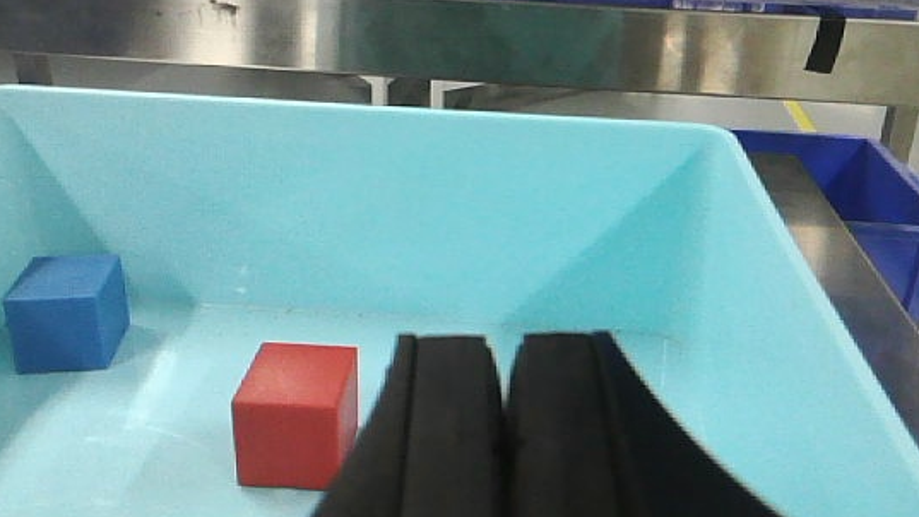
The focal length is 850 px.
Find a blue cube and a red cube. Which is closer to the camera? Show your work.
Blue cube: pixel (65, 307), depth ≈ 32.7 cm
Red cube: pixel (293, 403), depth ≈ 27.2 cm
Comparison: 27.2 < 32.7
Closer: red cube
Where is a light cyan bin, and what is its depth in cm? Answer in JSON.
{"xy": [259, 221], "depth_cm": 37.2}
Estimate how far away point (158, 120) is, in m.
0.360
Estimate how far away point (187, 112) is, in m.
0.358
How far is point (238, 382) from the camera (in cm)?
33.9
